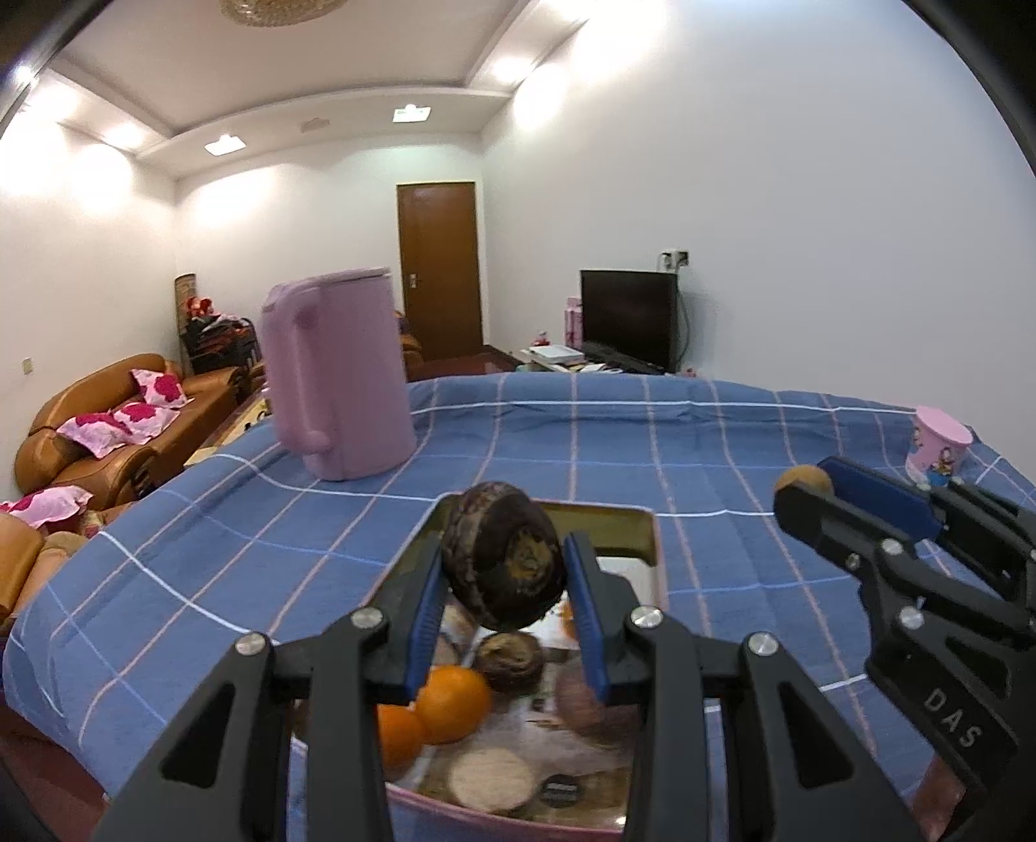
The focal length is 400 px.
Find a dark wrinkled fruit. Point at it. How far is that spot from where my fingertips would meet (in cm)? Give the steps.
Where the fingertips would meet: pixel (506, 546), depth ≈ 13.1 cm
Dark wrinkled fruit: pixel (502, 550), depth ≈ 10.2 cm
Forward = object depth − fingertip depth = 10.2 − 13.1 = -2.9 cm
Right of the fingertips ≈ -0.1 cm
Down from the fingertips ≈ -0.6 cm
Distance = √(forward² + right² + down²) = √((-2.9)² + (-0.1)² + (-0.6)²) = 3.0 cm
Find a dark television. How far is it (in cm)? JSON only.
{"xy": [627, 308], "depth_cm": 178.4}
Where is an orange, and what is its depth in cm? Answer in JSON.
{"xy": [454, 703], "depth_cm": 14.7}
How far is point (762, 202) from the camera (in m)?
1.02
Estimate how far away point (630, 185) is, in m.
1.70
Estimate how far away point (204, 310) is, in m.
3.02
